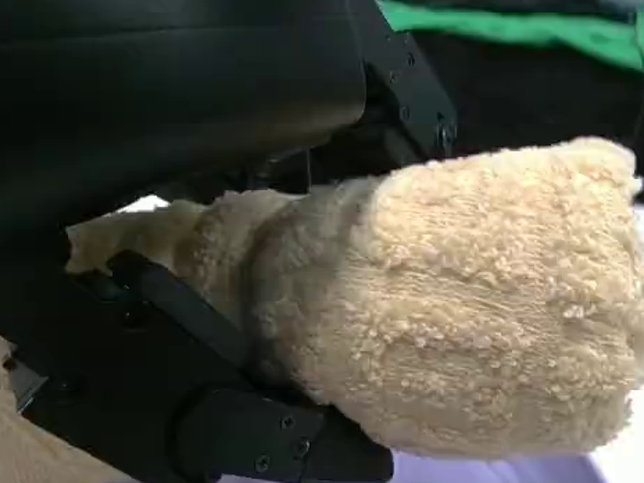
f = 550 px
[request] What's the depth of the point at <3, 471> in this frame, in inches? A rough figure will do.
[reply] ~4 inches
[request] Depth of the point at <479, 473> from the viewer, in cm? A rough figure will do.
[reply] ~19 centimeters
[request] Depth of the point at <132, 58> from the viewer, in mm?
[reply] ~61 millimeters
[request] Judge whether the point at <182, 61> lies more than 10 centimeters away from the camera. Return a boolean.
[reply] false
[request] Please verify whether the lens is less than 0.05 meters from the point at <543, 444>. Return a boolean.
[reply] false
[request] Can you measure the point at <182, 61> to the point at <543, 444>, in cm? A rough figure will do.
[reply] ~8 centimeters
